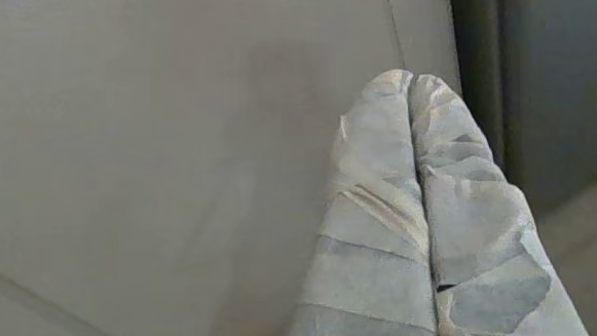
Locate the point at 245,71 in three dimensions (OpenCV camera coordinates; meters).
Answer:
(-0.058, -0.108, 0.751)

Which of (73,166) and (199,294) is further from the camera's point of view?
(199,294)

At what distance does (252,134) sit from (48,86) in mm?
258

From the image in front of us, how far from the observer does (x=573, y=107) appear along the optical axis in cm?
97.7

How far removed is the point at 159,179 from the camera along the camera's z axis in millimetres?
809

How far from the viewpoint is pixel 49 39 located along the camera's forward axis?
2.010ft

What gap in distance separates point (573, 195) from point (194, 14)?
2.759 feet

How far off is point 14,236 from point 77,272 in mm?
116

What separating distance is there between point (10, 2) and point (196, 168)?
1.018 ft

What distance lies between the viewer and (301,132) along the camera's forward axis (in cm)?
87.2

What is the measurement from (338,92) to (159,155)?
23.2 cm

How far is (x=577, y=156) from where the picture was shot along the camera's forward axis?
1.100 metres

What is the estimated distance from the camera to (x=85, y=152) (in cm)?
73.1

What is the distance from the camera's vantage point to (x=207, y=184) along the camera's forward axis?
853 millimetres

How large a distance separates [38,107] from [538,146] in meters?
0.717

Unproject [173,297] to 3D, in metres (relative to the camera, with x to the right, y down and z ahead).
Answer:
(-0.181, 0.187, 1.007)

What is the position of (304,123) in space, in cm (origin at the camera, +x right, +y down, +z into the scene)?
(0.9, -5.8, 86.6)

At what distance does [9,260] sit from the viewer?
0.800 m

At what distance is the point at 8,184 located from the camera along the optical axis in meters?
0.715
